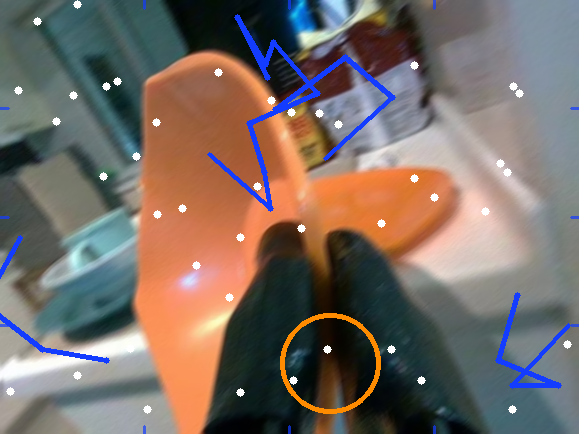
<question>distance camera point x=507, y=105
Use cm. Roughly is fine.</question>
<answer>It's roughly 18cm from the lens.</answer>
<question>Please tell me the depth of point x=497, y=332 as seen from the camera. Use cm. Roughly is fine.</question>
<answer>Point x=497, y=332 sits about 23cm away.</answer>
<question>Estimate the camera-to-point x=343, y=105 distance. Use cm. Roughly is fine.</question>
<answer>It's roughly 50cm from the lens.</answer>
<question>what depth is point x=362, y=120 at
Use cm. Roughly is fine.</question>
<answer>About 50cm.</answer>
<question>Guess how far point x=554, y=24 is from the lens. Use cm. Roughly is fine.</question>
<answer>14cm from the camera.</answer>
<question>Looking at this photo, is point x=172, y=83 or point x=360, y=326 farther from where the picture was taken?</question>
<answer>Point x=172, y=83 is more distant.</answer>
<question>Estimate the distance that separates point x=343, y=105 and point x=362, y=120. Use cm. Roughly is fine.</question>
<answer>Around 3cm, point to point.</answer>
